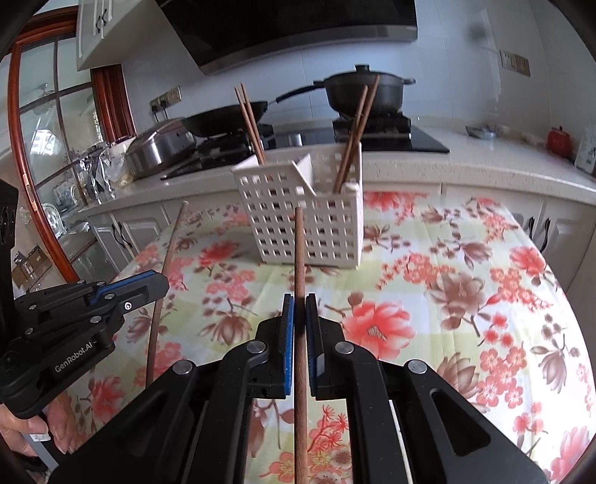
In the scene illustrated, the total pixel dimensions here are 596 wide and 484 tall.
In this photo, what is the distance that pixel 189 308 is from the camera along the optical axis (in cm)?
29.1

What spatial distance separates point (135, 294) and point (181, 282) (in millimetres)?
236

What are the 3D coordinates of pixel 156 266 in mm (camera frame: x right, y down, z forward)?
(-278, 48, 399)

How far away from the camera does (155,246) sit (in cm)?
47.3

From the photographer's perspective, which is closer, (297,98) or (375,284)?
(375,284)

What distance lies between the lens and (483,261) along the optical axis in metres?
0.26

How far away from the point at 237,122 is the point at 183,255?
1.487 ft

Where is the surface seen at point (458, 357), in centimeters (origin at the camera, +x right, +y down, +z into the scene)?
(15.4, 11.1, 16.5)

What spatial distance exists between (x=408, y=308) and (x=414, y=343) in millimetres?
46

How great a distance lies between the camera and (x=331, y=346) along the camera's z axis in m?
0.08

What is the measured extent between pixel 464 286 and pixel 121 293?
1.116 feet

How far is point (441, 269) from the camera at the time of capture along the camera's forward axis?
0.27 meters

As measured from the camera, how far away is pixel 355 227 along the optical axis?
0.26 m

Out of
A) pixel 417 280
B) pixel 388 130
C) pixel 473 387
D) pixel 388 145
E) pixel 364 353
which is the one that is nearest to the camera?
pixel 364 353

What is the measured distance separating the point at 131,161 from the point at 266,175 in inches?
36.82

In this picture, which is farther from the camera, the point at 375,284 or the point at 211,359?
the point at 375,284

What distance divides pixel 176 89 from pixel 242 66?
1.373ft

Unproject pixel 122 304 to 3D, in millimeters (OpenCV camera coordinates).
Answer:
(-108, 38, 110)

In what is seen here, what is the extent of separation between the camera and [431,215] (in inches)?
15.05

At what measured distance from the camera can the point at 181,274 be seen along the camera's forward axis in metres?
0.36

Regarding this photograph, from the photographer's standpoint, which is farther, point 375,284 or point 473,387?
point 375,284

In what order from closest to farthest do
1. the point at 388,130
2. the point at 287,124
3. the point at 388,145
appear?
the point at 388,145, the point at 388,130, the point at 287,124

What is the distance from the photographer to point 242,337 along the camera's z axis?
24.1 centimetres
